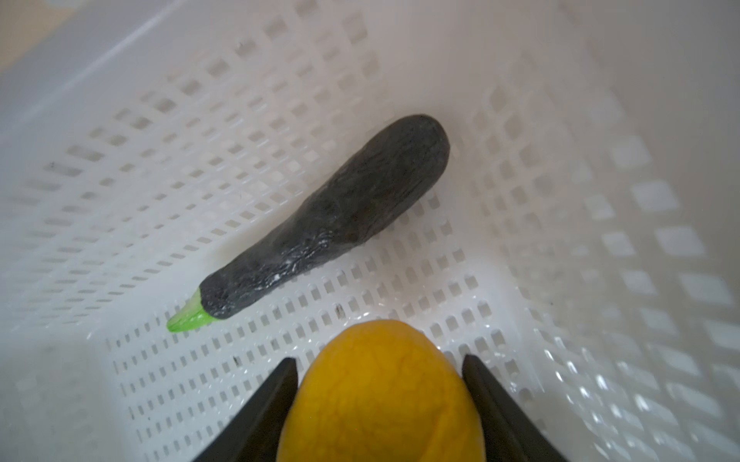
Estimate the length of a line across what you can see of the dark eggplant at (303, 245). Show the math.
True size ≈ 14.7 cm
Edges: (217, 318), (443, 128)
Size in the image = √((443 - 217)² + (318 - 128)²) = 295 px
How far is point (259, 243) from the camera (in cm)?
14.2
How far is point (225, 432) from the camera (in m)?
0.061
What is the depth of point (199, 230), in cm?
14.5
